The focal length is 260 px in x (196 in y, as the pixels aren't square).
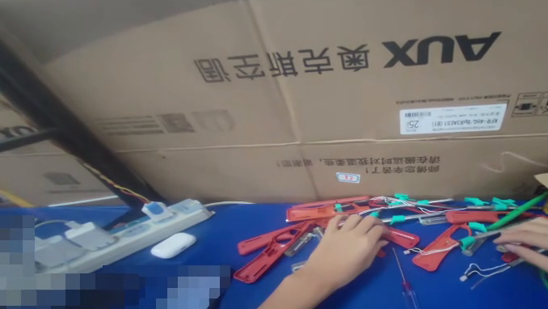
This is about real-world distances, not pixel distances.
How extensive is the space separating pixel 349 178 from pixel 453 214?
0.670ft

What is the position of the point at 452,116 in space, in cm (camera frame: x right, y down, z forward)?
(24.2, -7.9, 32.7)

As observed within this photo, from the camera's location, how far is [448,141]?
350mm

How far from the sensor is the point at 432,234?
33.4 centimetres

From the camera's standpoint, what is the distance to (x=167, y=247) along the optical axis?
1.590 ft

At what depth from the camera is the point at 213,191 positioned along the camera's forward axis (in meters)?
0.632

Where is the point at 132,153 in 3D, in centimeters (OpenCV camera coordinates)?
(-24.6, 0.9, 62.3)

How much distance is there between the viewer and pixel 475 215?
0.333m

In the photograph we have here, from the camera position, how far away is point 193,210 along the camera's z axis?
0.566 meters

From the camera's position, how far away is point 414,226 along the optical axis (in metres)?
0.366

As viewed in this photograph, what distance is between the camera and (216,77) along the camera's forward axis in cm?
44.0

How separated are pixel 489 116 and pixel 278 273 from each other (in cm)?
42.8

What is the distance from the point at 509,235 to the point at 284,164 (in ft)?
1.269

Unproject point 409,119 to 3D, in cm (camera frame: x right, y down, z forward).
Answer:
(19.1, -7.2, 35.6)

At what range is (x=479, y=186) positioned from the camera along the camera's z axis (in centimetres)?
37.1

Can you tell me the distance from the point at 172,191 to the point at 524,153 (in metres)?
0.700
